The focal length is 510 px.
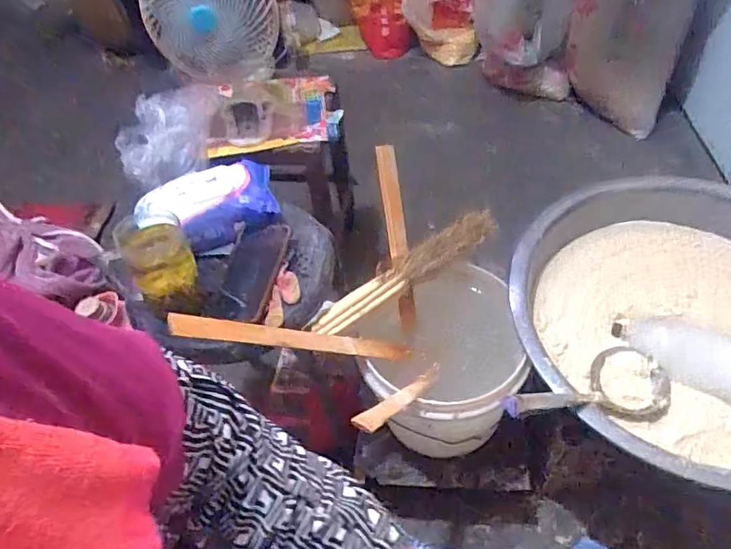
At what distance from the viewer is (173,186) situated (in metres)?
0.77

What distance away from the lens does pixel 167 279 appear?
0.68 meters

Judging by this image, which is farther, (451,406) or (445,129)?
(445,129)

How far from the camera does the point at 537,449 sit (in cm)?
83.0

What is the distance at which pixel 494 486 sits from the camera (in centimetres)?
83.8

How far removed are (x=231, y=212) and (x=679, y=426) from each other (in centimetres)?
71.0

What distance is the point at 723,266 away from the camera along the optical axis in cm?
81.5

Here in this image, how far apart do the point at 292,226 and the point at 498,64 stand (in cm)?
122.2

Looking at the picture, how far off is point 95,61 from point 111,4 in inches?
11.67

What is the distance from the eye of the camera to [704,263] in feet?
2.72

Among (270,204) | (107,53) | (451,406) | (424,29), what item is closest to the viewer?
(451,406)

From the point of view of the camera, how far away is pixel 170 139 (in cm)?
92.4

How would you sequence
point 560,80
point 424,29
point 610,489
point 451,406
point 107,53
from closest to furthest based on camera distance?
point 451,406 → point 610,489 → point 560,80 → point 424,29 → point 107,53

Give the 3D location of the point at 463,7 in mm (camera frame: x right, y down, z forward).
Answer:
(345, -931, 1764)

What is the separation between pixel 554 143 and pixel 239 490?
1.58 meters

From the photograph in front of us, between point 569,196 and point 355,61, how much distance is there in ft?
3.98

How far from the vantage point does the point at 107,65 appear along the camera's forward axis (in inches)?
94.07

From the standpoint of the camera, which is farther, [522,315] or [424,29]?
[424,29]

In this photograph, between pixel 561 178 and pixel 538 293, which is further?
pixel 561 178

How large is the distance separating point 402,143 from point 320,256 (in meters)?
1.17

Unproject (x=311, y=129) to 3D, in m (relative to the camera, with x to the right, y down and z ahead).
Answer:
(-0.101, -0.276, 0.987)

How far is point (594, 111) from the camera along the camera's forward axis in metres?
1.56

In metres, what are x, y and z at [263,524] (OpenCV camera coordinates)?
(-0.071, 0.178, 0.371)
